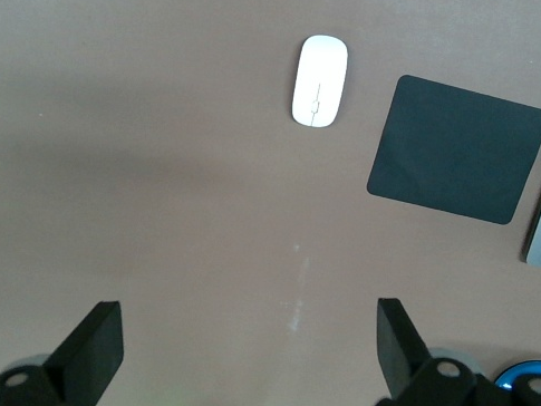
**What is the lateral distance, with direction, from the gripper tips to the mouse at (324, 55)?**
Approximately 65 mm right.

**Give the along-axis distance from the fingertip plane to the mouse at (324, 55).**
About 379 mm.

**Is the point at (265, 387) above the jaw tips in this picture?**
No.

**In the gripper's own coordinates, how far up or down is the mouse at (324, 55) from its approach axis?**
Estimate: 139 mm up.

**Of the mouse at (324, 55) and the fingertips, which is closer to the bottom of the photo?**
The fingertips are nearer the bottom of the photo than the mouse at (324, 55).

